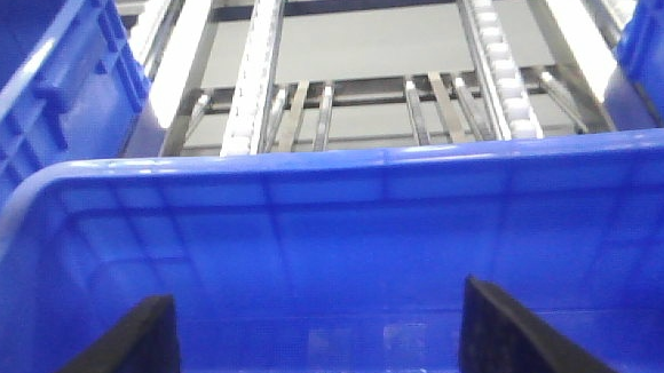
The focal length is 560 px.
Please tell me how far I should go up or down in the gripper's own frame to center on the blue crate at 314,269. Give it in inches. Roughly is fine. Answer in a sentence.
It's 5 inches down.
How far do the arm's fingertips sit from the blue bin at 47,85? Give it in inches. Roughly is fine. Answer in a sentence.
The blue bin at 47,85 is 16 inches away.
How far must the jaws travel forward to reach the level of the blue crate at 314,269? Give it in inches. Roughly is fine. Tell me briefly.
The blue crate at 314,269: 10 inches.
